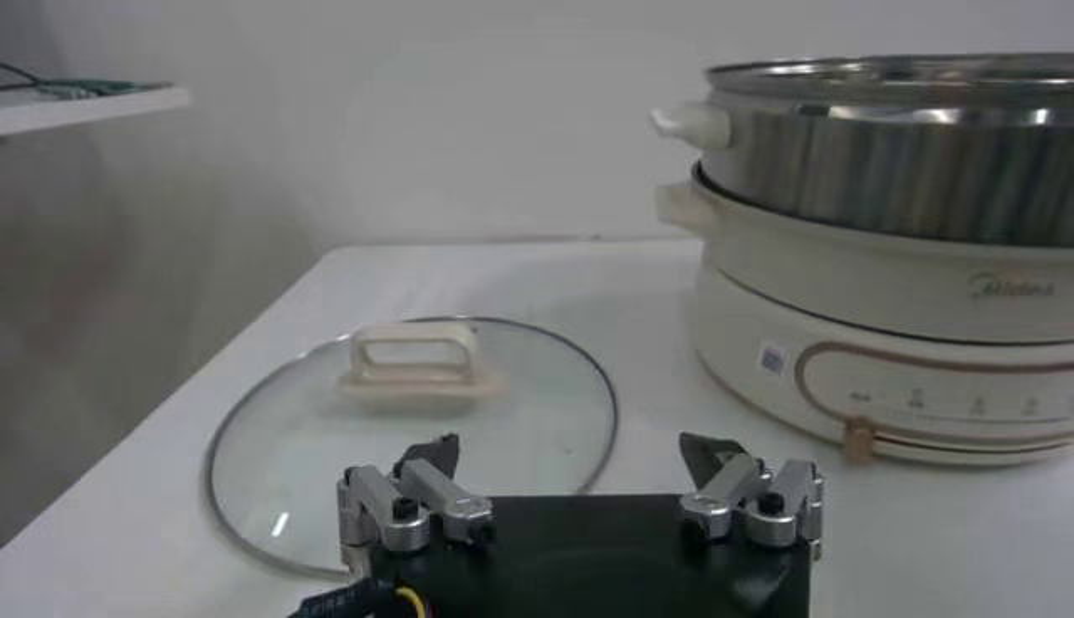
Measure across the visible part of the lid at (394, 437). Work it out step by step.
Physical span ≈ 28.3 cm
Endpoints: (210, 501), (599, 366)
Span in the image = √((599 - 210)² + (501 - 366)²) = 412 px
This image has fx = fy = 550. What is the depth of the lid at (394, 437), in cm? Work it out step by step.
Distance = focal length × physical span / span in the image = 550 × 28.3 / 412 = 37.8 cm
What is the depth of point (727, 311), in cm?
38.2
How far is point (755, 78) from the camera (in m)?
0.316
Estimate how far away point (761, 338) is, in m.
0.357
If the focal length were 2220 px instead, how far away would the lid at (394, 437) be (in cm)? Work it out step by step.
Distance = focal length × physical span / span in the image = 2220 × 28.3 / 412 = 152.5 cm
